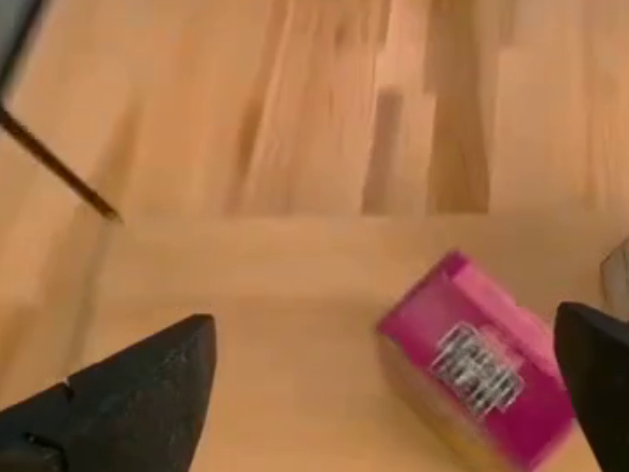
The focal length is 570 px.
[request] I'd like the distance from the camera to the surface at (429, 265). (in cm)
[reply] 33.4
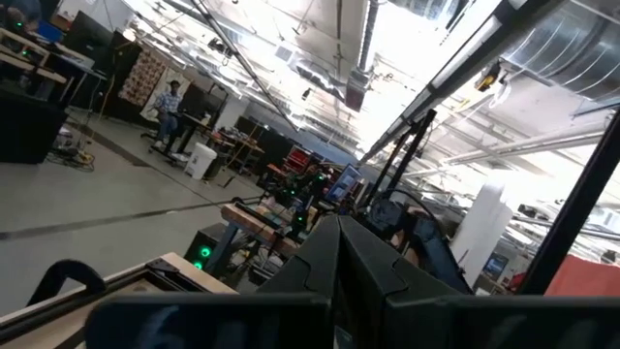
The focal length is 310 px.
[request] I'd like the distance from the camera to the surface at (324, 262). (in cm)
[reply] 7.1
